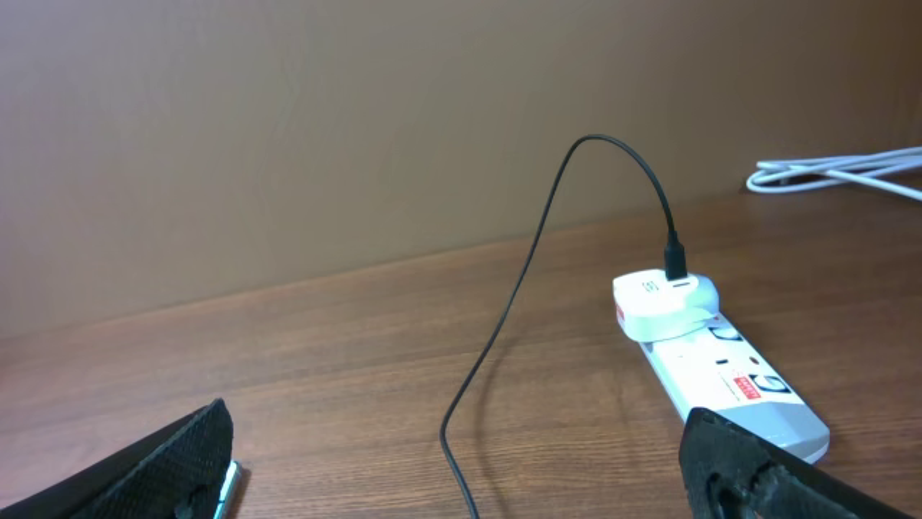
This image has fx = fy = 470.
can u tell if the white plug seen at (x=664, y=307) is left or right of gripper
It's right for the white plug seen at (x=664, y=307).

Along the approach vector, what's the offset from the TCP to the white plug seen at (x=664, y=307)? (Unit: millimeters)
216 millimetres ahead.

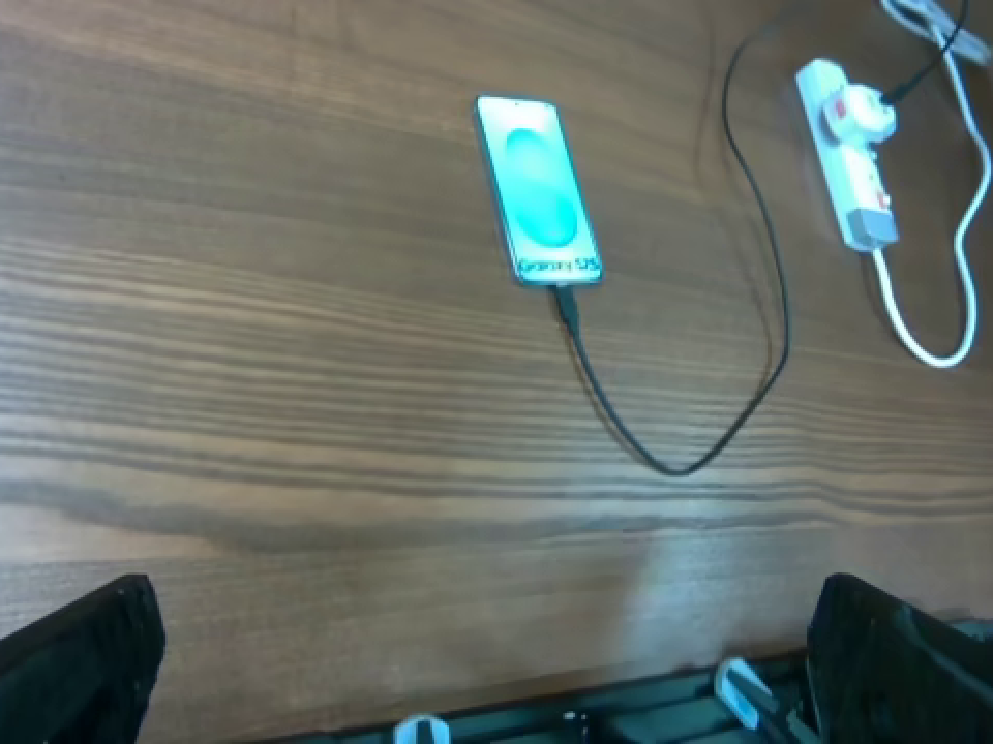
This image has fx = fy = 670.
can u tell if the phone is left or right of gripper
It's right for the phone.

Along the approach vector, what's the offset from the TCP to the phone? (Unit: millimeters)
388 millimetres ahead.

